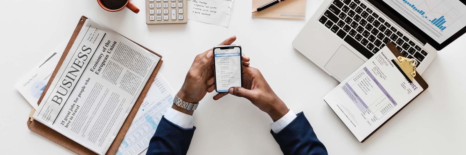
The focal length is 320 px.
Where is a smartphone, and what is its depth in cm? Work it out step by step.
Position in the image: (227, 67)
Edge pixels: (226, 91), (228, 45)
Span in pixels = sqrt((228 - 226)^2 + (91 - 45)^2) = 46 px
Physical span ≈ 11.8 cm
Depth = focal length * physical span / span in pixels = 320 * 11.8 / 46 = 82.1 cm
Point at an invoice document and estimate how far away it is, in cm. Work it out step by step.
Position in the image: (371, 94)
Edge pixels: (341, 120), (399, 71)
Span in pixels = sqrt((399 - 341)^2 + (120 - 71)^2) = 76 px
Physical span ≈ 20.6 cm
Depth = focal length * physical span / span in pixels = 320 * 20.6 / 76 = 86.7 cm
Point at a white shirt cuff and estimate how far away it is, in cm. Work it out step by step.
Position in the image: (180, 118)
Edge pixels: (165, 112), (194, 124)
Span in pixels = sqrt((194 - 165)^2 + (124 - 112)^2) = 31 px
Physical span ≈ 8.2 cm
Depth = focal length * physical span / span in pixels = 320 * 8.2 / 31 = 84.6 cm
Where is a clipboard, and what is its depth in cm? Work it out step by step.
Position in the image: (416, 78)
Edge pixels: (365, 140), (403, 56)
Span in pixels = sqrt((403 - 365)^2 + (140 - 56)^2) = 92 px
Physical span ≈ 24.7 cm
Depth = focal length * physical span / span in pixels = 320 * 24.7 / 92 = 85.9 cm
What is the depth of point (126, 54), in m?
0.879
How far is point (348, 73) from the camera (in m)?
0.866
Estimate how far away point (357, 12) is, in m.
0.838
